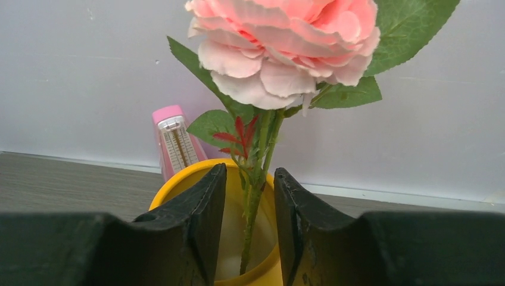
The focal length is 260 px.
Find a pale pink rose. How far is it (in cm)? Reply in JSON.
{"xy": [283, 44], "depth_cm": 8.7}
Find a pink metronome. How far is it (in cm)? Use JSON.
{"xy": [181, 151], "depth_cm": 35.2}
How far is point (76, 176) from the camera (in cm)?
50.6
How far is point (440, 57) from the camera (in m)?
0.296
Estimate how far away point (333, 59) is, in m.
0.089
